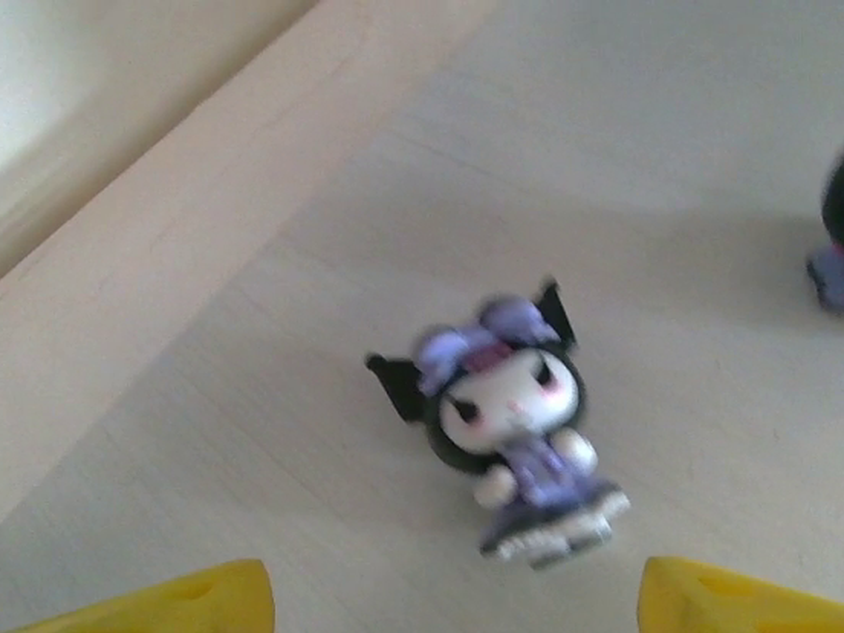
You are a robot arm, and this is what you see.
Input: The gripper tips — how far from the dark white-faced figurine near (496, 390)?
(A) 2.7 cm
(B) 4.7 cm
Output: B
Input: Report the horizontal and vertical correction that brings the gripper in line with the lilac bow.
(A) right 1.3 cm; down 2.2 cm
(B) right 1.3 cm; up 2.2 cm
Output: B
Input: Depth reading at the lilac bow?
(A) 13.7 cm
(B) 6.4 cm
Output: A
